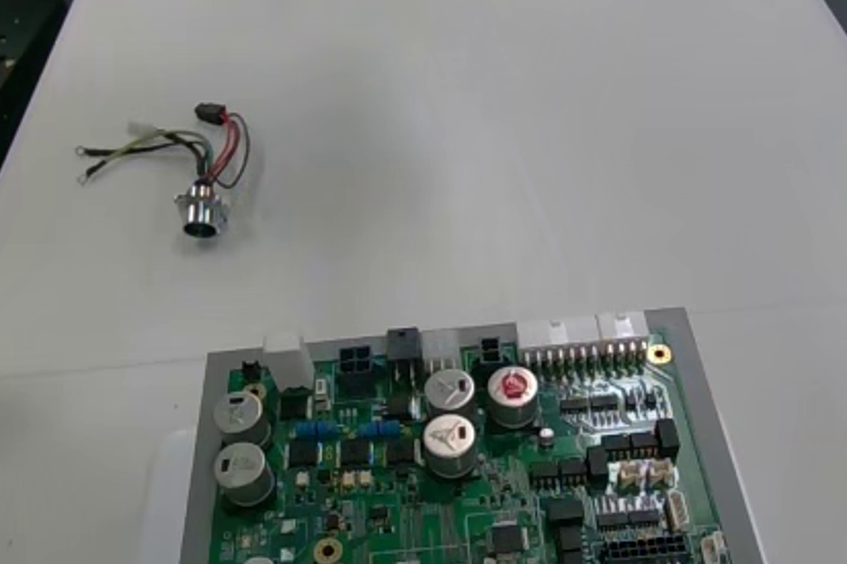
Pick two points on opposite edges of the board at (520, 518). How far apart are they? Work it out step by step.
Real size ~ 17.3 cm
Opposite edges: (209, 546), (711, 501)
Size in pixels = sqrt((711 - 209)**2 + (546 - 501)**2) = 504 px
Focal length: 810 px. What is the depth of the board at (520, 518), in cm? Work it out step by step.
Depth = focal length * real size / size in pixels = 810 * 17.3 / 504 = 27.8 cm
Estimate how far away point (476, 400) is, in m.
0.303
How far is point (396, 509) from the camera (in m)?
0.281
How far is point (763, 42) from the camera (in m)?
0.692
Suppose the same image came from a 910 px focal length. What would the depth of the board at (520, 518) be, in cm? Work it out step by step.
Depth = focal length * real size / size in pixels = 910 * 17.3 / 504 = 31.2 cm
